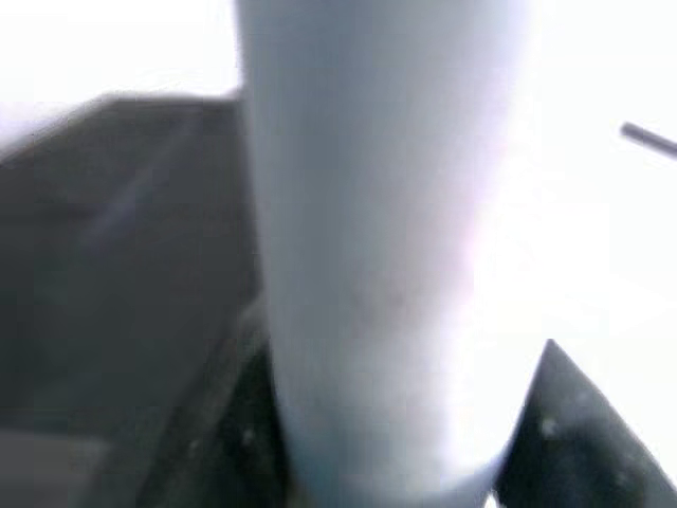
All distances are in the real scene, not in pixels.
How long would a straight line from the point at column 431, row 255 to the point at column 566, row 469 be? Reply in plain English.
I get 1.4 inches.
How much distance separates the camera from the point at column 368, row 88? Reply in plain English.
Estimated at 1.8 inches.
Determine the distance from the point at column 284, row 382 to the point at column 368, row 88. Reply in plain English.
It's about 1.6 inches.
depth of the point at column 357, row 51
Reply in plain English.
Somewhere near 1.7 inches.
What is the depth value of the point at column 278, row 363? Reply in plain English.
Around 2.4 inches.
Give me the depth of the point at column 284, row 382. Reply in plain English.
It's about 2.4 inches away.
